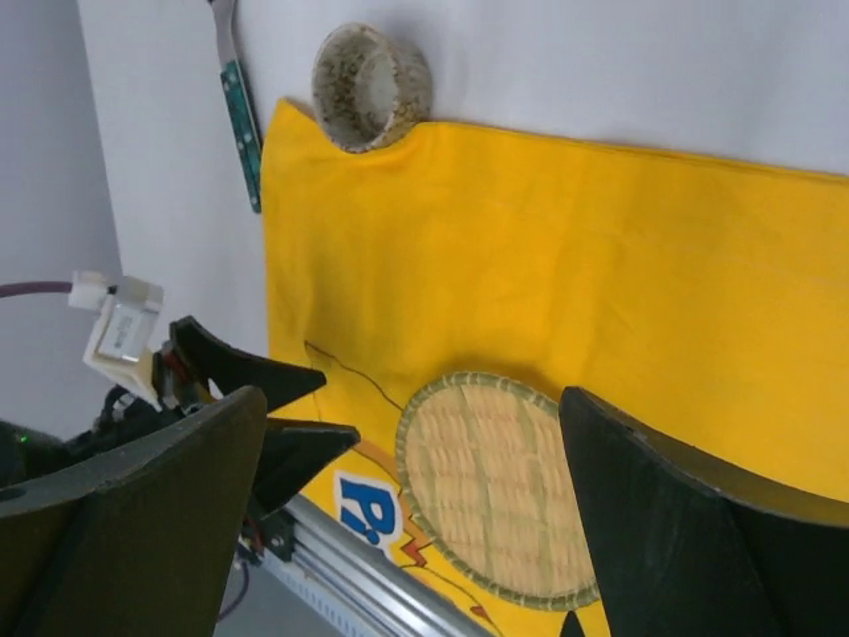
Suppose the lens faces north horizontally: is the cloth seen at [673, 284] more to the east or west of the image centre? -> East
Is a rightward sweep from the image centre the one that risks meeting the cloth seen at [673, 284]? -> Yes
